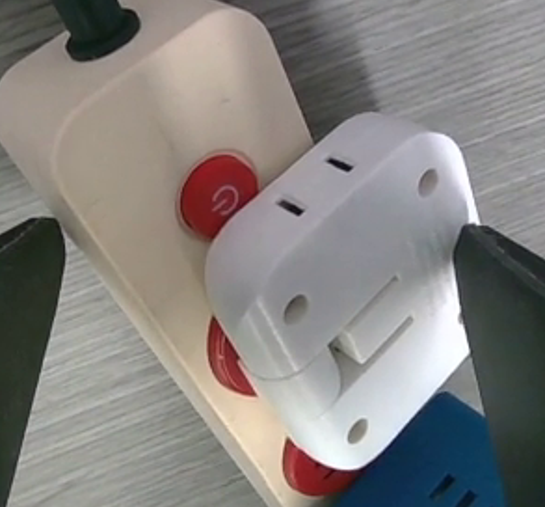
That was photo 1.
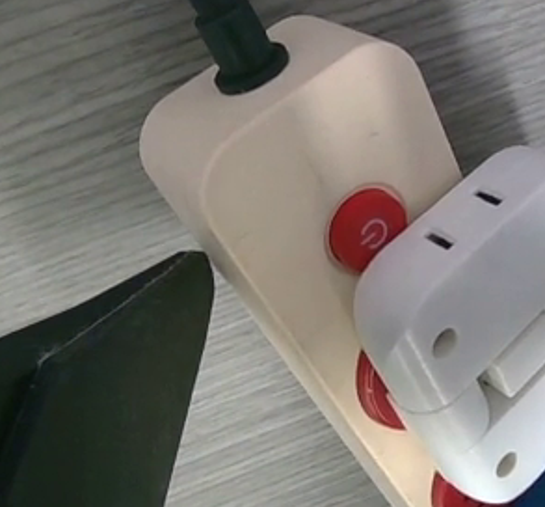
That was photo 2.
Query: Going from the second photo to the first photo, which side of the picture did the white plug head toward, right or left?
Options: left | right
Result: left
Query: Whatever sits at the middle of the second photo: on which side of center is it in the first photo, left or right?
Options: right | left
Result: left
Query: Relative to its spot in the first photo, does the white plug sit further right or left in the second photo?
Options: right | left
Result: right
